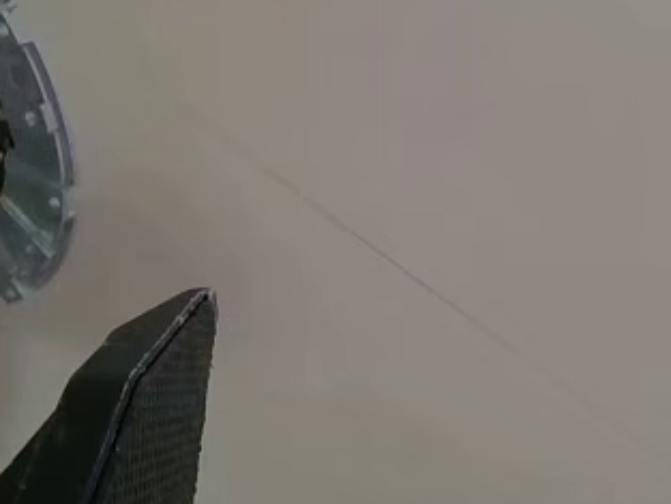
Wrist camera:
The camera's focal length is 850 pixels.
[INFO] foreground pick, point (573, 397) vs point (189, 457): Point (189, 457)
[INFO] foreground pick, point (80, 430) vs point (1, 18): Point (80, 430)
[INFO] foreground pick, point (558, 440) vs point (140, 331): Point (140, 331)
[INFO] point (573, 397) to point (558, 440) dist: 17 millimeters
